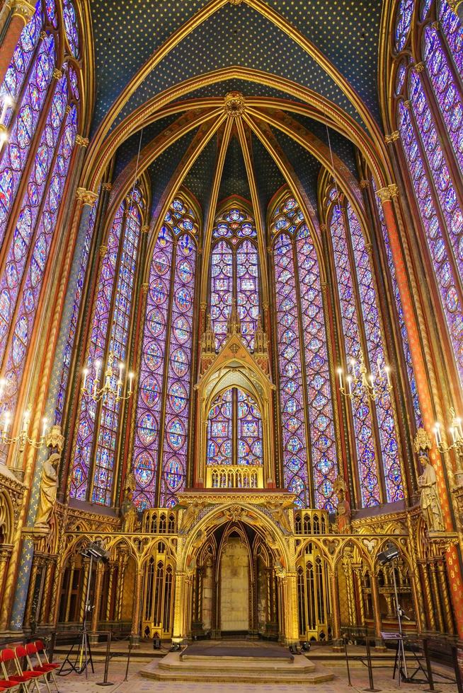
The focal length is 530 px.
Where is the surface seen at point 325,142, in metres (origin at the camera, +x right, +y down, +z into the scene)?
(3.99, -8.68, 22.53)

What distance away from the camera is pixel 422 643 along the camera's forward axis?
433 inches

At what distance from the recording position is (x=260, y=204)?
85.0ft

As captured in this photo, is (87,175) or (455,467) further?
(87,175)

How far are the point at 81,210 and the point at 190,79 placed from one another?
7286mm

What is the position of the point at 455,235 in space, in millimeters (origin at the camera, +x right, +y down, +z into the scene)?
(5518, -2746, 13055)

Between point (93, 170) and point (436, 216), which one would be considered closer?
point (436, 216)

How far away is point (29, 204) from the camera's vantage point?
13.5m

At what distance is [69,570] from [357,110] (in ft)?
57.7

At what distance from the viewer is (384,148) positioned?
17.6 meters

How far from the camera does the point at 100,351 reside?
1980 cm

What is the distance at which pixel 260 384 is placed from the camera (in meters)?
18.6

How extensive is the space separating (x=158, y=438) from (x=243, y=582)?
628cm

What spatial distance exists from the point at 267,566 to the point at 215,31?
18811 millimetres

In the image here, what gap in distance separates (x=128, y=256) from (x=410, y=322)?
12.8 m

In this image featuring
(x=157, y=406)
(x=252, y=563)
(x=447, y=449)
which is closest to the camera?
(x=447, y=449)

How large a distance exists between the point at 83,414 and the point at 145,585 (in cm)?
596

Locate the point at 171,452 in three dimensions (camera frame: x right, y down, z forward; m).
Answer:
(-2.40, 4.25, 21.27)

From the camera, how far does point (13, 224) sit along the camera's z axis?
478 inches

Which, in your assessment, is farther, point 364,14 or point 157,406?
point 157,406

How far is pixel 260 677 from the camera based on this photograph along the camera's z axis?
1080 centimetres

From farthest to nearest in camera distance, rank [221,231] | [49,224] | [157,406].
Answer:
[221,231] > [157,406] > [49,224]

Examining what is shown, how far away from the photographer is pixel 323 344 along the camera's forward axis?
72.6 feet
